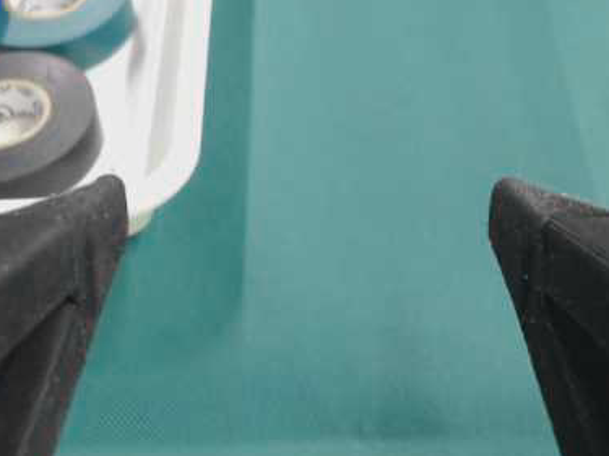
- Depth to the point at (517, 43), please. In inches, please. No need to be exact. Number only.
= 18
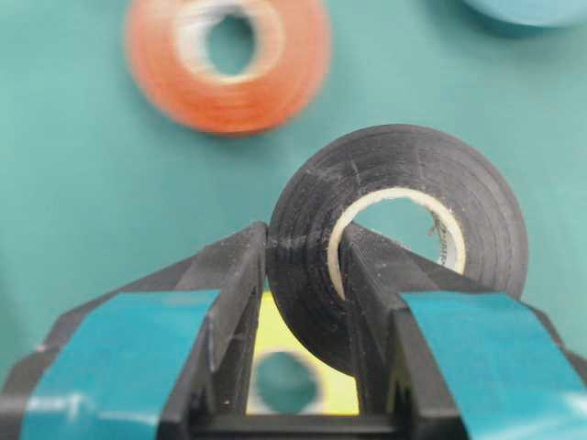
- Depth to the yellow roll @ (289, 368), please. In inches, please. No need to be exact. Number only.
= 10
